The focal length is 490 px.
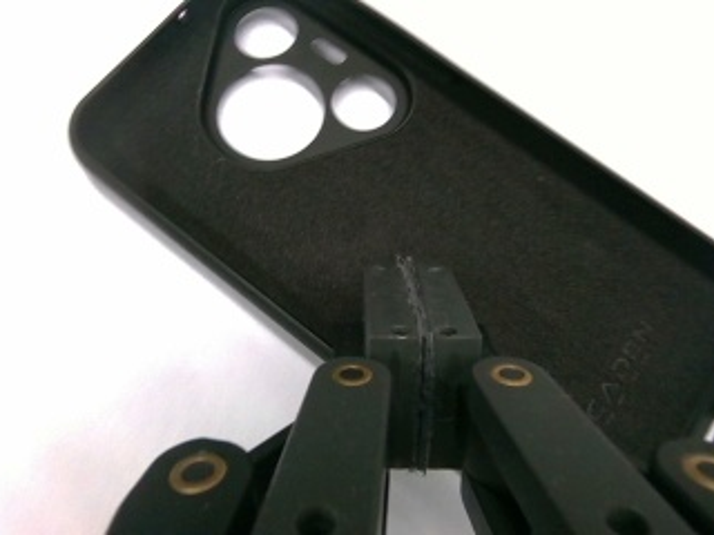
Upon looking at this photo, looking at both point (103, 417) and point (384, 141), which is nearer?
point (103, 417)

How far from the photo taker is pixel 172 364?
0.115 m

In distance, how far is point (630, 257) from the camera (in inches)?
4.76

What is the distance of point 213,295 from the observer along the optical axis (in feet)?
0.352

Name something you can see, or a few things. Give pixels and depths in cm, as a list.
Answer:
- phone case (516, 212): 12.5 cm

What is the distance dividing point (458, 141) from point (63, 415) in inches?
4.66

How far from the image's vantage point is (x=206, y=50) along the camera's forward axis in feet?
0.474

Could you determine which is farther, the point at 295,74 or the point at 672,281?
the point at 295,74

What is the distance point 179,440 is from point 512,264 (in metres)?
0.089

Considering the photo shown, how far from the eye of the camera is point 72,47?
0.467ft

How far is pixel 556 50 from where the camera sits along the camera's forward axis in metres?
0.148

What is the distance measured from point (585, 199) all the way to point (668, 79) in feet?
0.186

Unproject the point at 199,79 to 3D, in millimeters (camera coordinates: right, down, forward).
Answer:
(-46, -55, 142)

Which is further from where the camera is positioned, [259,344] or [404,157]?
[404,157]

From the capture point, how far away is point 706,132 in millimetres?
141

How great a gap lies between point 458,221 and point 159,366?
0.266ft

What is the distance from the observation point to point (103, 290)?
12.1cm

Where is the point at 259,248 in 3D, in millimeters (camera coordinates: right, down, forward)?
(-23, -4, 115)
